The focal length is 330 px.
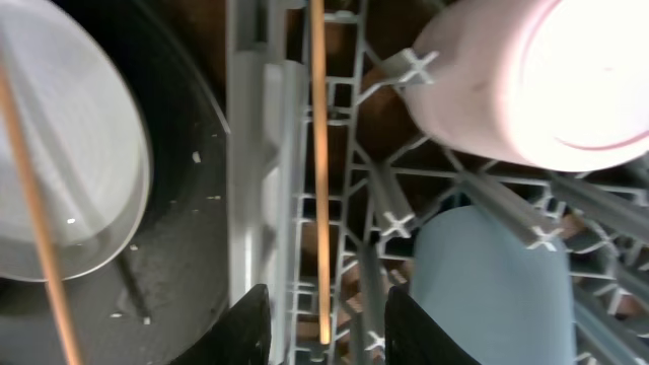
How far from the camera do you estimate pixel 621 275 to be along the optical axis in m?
0.195

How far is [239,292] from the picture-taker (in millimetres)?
122

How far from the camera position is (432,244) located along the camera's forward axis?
0.167 metres

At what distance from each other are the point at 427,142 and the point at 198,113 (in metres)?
0.139

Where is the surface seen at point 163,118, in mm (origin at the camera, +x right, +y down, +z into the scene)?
(-99, -40, 205)

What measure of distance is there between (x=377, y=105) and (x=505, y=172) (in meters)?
0.083

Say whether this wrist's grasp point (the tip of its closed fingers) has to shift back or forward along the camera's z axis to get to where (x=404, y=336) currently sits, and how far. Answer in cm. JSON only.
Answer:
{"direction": "back", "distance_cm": 2.8}

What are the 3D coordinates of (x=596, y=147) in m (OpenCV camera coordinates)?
(0.077, -0.010, 0.091)

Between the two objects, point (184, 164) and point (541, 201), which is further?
point (184, 164)

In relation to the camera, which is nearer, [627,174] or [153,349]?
[627,174]

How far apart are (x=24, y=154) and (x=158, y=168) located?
0.295 ft

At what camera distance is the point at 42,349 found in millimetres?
268

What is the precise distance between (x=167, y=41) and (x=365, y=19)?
113 millimetres

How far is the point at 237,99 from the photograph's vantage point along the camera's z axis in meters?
0.103

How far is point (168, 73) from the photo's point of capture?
0.196 metres

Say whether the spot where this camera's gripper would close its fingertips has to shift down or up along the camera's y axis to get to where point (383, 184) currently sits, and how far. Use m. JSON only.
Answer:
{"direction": "up", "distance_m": 0.034}

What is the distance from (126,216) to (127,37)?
11.3 centimetres

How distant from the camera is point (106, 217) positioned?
0.226 meters

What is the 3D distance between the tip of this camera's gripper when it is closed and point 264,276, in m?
0.052

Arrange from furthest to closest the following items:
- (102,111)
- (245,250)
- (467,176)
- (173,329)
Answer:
(173,329)
(102,111)
(467,176)
(245,250)

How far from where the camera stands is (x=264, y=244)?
0.448ft

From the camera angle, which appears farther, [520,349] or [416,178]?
[416,178]

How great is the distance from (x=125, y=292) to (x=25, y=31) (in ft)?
0.596

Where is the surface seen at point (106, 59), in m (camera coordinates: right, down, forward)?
(-0.118, -0.068, 0.180)

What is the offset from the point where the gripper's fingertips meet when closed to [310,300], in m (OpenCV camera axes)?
(-0.007, 0.045, 0.127)

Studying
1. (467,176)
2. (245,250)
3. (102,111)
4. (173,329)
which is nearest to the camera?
(245,250)

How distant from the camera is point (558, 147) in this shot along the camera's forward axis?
9.2 cm
